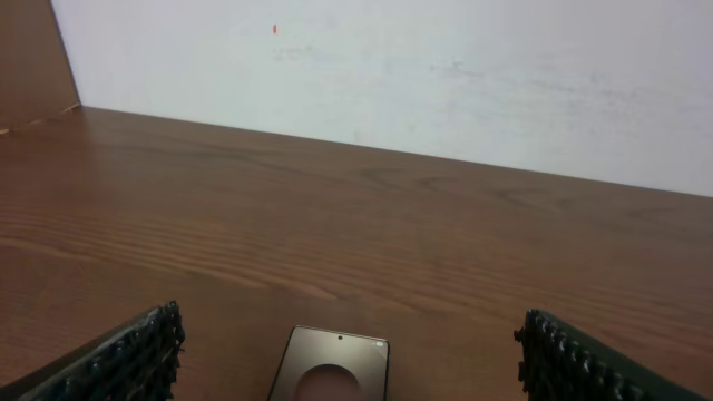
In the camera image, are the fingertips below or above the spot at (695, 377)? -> The fingertips appear above the spot at (695, 377) in the camera image.
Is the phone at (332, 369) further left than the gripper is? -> Yep.
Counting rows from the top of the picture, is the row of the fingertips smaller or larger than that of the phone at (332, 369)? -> The row number is smaller for the fingertips.
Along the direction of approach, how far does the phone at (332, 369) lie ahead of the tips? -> About 10.7 centimetres, forward only.
